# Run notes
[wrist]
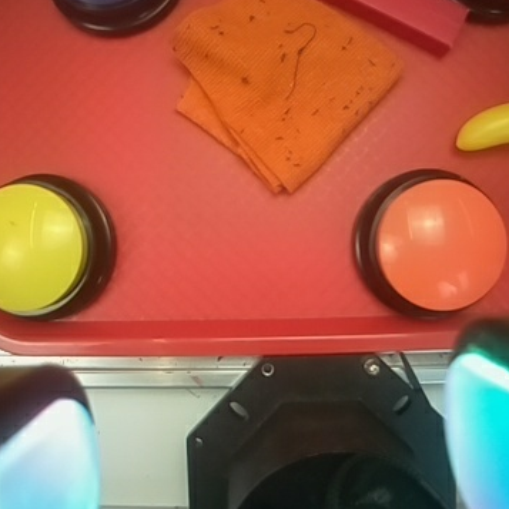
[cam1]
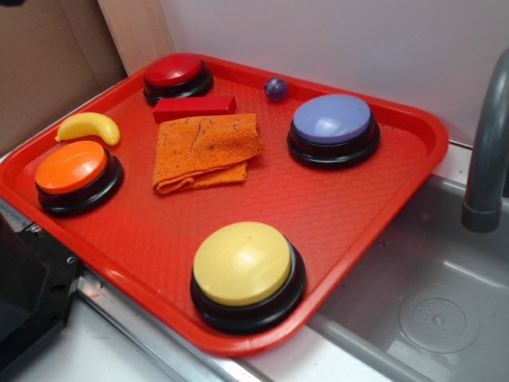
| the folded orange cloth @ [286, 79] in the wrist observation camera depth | 10.9 inches |
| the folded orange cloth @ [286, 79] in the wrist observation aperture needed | 4.4 inches |
